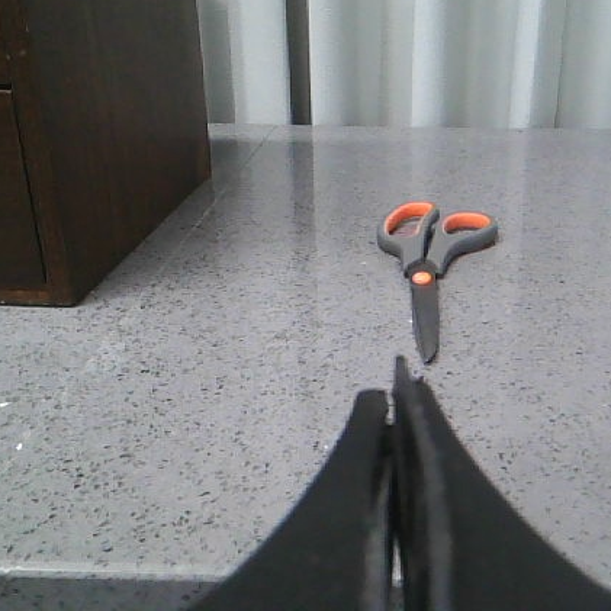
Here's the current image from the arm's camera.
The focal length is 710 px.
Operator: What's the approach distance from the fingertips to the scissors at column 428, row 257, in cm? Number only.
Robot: 30.2
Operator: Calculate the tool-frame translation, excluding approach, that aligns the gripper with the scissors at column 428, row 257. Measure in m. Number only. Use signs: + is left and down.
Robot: [-0.021, 0.086]
